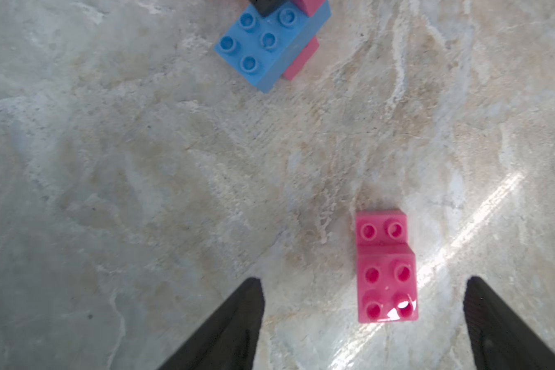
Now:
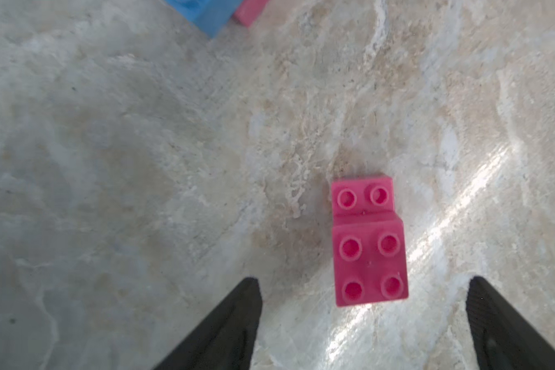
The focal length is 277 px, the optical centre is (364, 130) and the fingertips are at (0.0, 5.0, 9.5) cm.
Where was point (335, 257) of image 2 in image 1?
[358, 281]
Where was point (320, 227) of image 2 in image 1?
[343, 252]
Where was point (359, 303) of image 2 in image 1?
[377, 321]
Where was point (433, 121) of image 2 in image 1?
[443, 165]
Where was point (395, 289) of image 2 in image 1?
[408, 312]
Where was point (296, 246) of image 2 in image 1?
[322, 268]
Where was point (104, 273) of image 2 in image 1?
[164, 281]
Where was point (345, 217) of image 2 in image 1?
[366, 247]
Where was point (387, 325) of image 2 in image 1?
[398, 342]
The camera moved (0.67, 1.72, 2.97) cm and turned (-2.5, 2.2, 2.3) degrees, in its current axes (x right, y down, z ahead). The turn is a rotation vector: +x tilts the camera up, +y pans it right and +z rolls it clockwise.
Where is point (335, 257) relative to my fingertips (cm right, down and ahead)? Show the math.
Same point in image 1: (358, 281)
Lens distortion: small
Without the rotation = (358, 281) rotated by (2.5, -2.2, -2.3) degrees = (353, 266)
Disparity in x = 353 - 335 = 18 px
Pixels from centre = 353 - 364 = -11 px
Depth = (focal length · move right - pixels from centre · move ahead) / disparity = (277 · 0.67 - (-11) · 2.97) / 18 = (185.59 - (-32.67)) / 18 = 218.26 / 18 = 12.1 cm
Right of the camera ≈ -1.3 cm
Down from the camera ≈ 5.2 cm
Offset = (right, down, depth) - fingertips = (-1.3, 5.2, 12.1) - (0.0, 5.0, 9.5) = (-1.3, 0.2, 2.6) cm
Would closing now pinch that exact spot? no
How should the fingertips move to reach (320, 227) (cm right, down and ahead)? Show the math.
Same point in image 1: (343, 252)
Lens distortion: small
Without the rotation = (343, 252) rotated by (2.5, -2.2, -2.3) degrees = (337, 239)
Disparity in x = 337 - 320 = 17 px
Pixels from centre = 337 - 364 = -27 px
Depth = (focal length · move right - pixels from centre · move ahead) / disparity = (277 · 0.67 - (-27) · 2.97) / 17 = (185.59 - (-80.19)) / 17 = 265.78 / 17 = 15.6 cm
Right of the camera ≈ -2.5 cm
Down from the camera ≈ 5.1 cm
Offset = (right, down, depth) - fingertips = (-2.5, 5.1, 15.6) - (0.0, 5.0, 9.5) = (-2.5, 0.1, 6.1) cm
Would closing now pinch that exact spot? no
